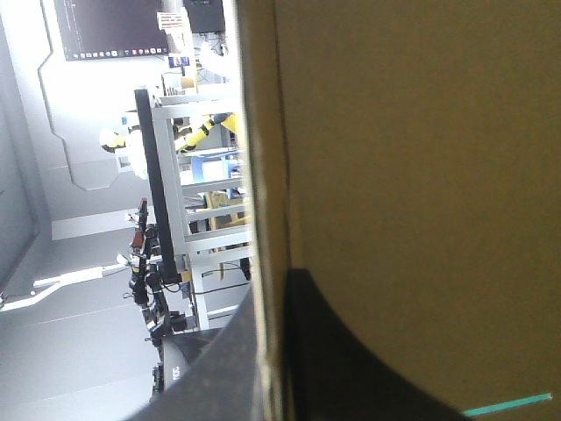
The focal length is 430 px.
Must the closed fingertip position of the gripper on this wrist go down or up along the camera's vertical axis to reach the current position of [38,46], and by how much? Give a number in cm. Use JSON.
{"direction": "up", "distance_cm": 150.4}

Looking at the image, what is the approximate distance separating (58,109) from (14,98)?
41.7 centimetres

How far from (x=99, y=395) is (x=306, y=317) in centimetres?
326.4

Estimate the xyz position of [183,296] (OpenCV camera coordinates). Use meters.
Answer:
(-0.456, 0.524, 2.120)

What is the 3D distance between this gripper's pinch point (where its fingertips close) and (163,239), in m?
1.689

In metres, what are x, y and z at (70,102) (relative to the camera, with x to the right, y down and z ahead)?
(-2.253, -0.946, 4.770)

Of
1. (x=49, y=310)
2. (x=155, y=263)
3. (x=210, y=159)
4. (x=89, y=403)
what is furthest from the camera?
(x=210, y=159)

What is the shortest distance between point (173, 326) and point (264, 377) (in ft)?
7.253

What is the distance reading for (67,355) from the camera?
318.0cm

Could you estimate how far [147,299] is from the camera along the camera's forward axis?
189.4cm

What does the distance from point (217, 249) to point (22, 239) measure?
3.765m

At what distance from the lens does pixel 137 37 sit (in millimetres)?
4693

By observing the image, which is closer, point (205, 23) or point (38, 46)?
point (205, 23)

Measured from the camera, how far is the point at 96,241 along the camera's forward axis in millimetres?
5002

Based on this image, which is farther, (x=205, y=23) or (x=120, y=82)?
(x=120, y=82)

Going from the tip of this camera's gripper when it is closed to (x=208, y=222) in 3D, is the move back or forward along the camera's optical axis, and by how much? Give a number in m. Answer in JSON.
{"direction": "forward", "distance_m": 2.736}

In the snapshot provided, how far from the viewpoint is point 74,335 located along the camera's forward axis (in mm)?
3370

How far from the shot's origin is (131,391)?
9.376 ft

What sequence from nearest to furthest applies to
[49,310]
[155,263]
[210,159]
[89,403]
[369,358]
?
[369,358], [155,263], [89,403], [49,310], [210,159]

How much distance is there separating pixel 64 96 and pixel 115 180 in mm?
1056

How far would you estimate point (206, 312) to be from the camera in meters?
2.064

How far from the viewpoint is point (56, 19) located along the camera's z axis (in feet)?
14.730

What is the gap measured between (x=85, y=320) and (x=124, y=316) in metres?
0.303

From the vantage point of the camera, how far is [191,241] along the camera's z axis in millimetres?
1811

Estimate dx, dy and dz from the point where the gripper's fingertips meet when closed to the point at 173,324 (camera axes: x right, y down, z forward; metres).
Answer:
(-0.510, 0.635, 2.009)

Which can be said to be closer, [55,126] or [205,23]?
[205,23]

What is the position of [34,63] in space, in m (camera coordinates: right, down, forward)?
(-2.537, -1.311, 4.584)
